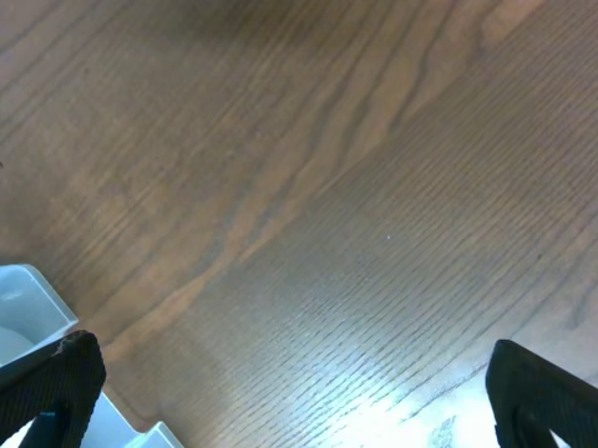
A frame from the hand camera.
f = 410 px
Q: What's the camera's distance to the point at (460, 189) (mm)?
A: 273 mm
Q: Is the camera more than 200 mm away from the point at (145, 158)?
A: yes
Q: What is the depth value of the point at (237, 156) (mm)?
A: 288 mm
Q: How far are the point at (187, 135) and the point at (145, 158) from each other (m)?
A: 0.037 m
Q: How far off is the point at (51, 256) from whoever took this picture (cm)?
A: 31.2 cm
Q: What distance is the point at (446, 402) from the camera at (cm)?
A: 28.8 cm
